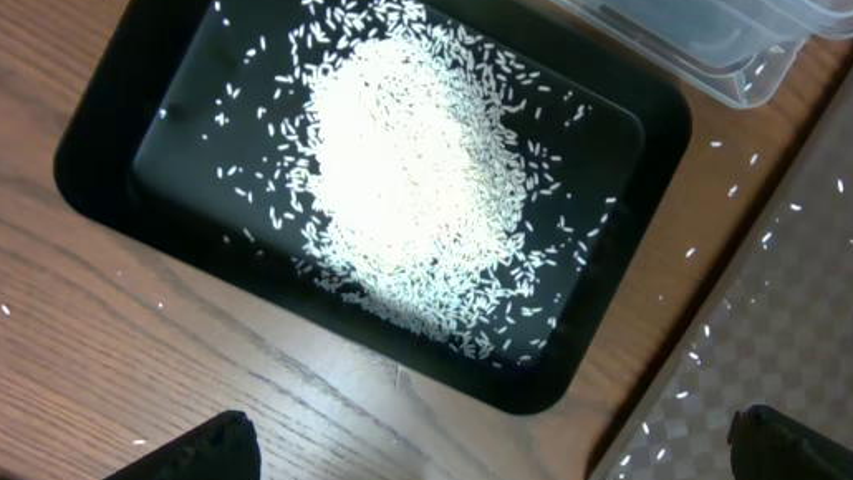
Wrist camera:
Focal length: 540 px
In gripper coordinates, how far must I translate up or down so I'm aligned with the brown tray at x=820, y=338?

down: 118 millimetres

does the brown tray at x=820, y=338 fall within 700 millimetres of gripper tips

yes

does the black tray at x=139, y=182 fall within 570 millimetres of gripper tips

yes

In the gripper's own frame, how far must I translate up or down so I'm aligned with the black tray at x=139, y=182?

down: 23 millimetres

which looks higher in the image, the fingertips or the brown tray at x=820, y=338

the brown tray at x=820, y=338

